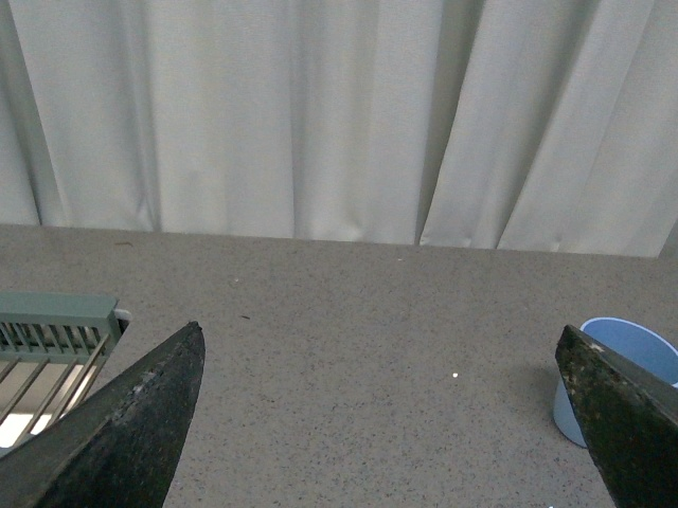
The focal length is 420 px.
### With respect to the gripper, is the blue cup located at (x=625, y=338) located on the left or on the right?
right

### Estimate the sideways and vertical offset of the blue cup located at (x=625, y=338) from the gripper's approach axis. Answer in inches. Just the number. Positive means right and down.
[9.8, 7.2]

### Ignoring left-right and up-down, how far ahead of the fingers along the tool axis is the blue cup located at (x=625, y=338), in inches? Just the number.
8.4

